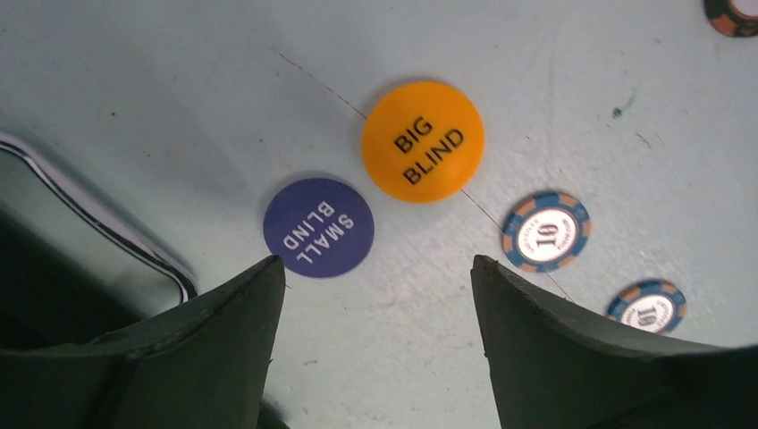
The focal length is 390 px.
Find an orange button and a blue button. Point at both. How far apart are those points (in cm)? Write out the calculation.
Orange button: at (422, 143), depth ≈ 15.2 cm
Blue button: at (319, 219), depth ≈ 16.5 cm
Gap in the image plane ≈ 5.2 cm
Depth gap = 16.5 − 15.2 = 1.3 cm
Straight-line distance = √(gap in the image plane² + depth gap²) = √(5.2² + 1.3²) = 5.4 cm
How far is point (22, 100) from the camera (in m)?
0.141
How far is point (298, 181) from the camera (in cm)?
15.8
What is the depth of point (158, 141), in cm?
14.9
